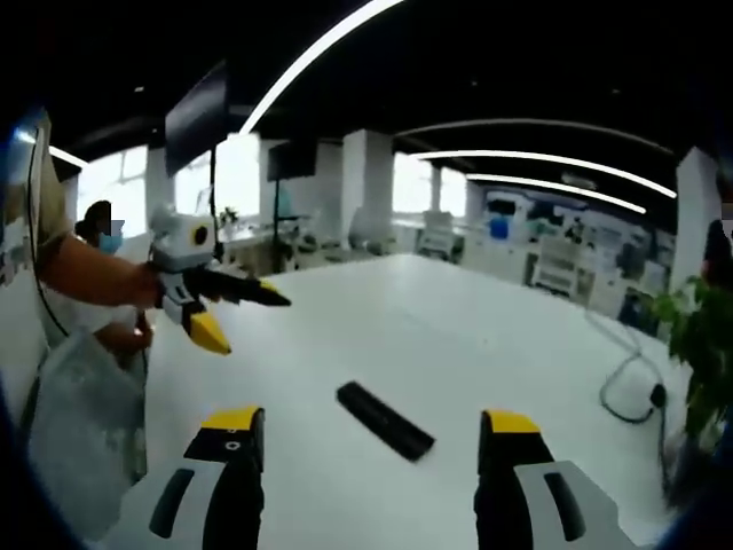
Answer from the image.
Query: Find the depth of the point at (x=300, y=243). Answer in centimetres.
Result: I'd say 239 cm.
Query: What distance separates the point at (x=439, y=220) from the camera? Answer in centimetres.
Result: Around 301 cm.
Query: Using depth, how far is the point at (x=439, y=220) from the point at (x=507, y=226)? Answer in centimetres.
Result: ~106 cm
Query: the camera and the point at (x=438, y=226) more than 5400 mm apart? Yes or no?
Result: No.
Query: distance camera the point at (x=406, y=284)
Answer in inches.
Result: Close to 32 in.
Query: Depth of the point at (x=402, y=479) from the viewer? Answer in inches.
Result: I'd estimate 8 in.
